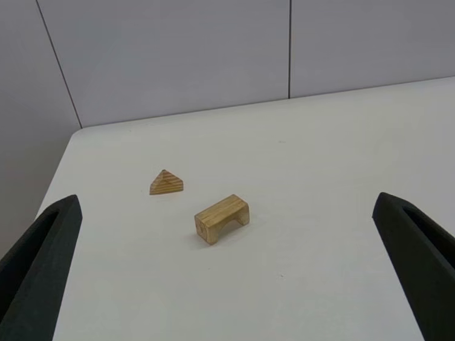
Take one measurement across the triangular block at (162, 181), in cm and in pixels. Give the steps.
Real span ≈ 4.2 cm
Opposite edges: (152, 183), (181, 180)
Apparent span = √((181 − 152)² + (183 − 180)²) = 29 px
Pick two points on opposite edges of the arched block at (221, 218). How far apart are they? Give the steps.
Real span ≈ 6.9 cm
Opposite edges: (197, 233), (247, 203)
Apparent span = √((247 − 197)² + (233 − 203)²) = 58 px
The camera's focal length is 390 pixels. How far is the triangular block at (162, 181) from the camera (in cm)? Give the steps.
Distance = focal length × real span ÷ apparent span = 390 × 4.2 ÷ 29 = 56.5 cm
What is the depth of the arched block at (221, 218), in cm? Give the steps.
Distance = focal length × real span ÷ apparent span = 390 × 6.9 ÷ 58 = 46.4 cm
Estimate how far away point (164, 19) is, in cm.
62.7
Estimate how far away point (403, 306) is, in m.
0.37
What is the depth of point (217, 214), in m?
0.45
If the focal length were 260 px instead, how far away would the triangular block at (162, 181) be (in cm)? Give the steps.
Distance = focal length × real span ÷ apparent span = 260 × 4.2 ÷ 29 = 37.7 cm
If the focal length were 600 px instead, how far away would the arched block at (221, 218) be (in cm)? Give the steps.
Distance = focal length × real span ÷ apparent span = 600 × 6.9 ÷ 58 = 71.4 cm
